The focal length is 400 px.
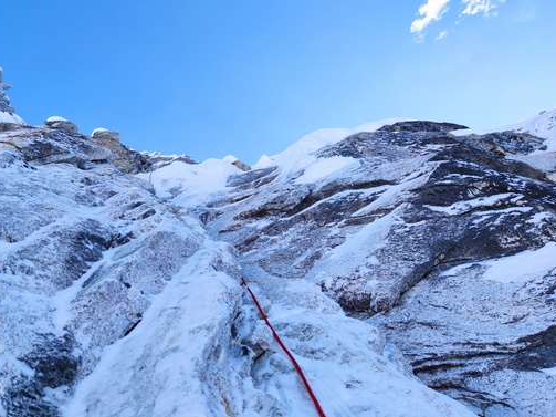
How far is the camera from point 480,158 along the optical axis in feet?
75.6

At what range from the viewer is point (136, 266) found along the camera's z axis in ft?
31.1

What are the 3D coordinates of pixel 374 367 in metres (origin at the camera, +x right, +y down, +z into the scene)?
(1.93, 3.22, 8.18)

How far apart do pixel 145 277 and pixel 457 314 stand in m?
8.17

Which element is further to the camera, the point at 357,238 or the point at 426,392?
the point at 357,238

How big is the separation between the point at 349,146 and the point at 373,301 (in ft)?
55.0

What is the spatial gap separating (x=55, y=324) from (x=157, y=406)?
2988 mm

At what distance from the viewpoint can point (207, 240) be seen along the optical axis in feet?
45.6

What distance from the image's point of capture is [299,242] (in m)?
16.8

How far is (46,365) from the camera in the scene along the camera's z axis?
6.27 metres

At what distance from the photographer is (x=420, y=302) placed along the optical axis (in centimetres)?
1158

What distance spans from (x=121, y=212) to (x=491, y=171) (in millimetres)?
14898

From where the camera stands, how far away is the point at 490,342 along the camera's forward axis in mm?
9906

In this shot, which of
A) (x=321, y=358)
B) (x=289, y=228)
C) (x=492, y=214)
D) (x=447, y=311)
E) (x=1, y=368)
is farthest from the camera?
(x=289, y=228)

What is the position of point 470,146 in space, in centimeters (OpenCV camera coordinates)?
(1176, -380, 2530)

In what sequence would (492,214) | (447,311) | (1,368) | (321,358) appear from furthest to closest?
1. (492,214)
2. (447,311)
3. (321,358)
4. (1,368)

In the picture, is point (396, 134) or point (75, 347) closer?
point (75, 347)

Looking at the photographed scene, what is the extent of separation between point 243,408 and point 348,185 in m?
14.6

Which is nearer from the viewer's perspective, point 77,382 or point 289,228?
point 77,382

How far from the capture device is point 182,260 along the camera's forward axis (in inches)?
448

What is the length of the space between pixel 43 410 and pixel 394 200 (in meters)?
13.8

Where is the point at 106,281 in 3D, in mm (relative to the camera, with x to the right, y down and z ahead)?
(-3757, 1599, 8463)

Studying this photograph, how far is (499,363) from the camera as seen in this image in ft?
31.2
